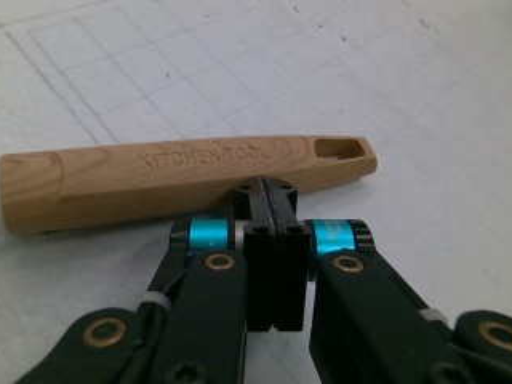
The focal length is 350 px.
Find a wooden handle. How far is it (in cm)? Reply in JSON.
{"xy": [80, 188], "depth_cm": 8.8}
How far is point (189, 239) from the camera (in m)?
0.077
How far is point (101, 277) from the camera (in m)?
0.095
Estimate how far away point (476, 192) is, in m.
0.152
